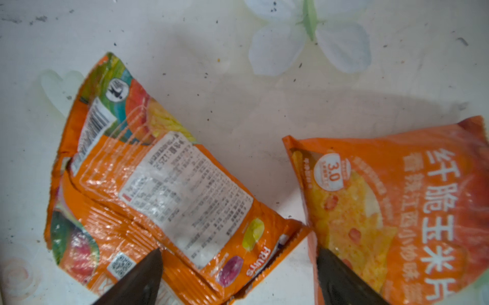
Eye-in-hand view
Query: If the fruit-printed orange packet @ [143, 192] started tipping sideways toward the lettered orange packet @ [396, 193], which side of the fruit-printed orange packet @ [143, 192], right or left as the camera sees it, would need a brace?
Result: right
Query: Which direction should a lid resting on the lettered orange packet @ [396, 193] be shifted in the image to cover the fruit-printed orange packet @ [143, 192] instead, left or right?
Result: left
